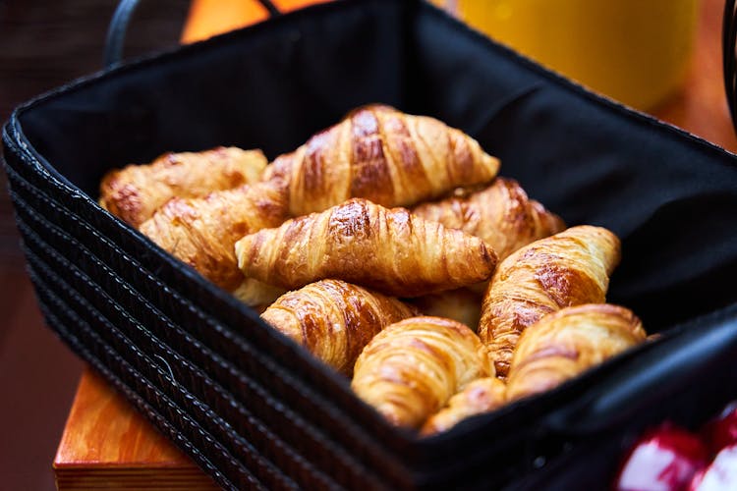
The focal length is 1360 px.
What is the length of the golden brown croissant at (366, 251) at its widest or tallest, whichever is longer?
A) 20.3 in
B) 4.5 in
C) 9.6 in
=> B
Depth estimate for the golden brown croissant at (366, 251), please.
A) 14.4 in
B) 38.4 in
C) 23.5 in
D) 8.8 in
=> C
